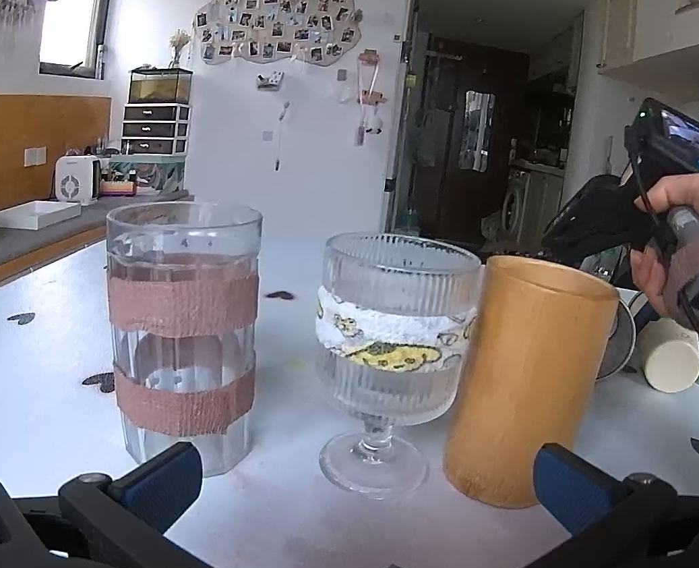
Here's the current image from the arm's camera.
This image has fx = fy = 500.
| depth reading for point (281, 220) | 2.65m |
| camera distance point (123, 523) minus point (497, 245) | -3.93m |
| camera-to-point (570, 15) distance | 2.62m |
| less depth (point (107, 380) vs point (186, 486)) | point (186, 486) |
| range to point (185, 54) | 2.45m |
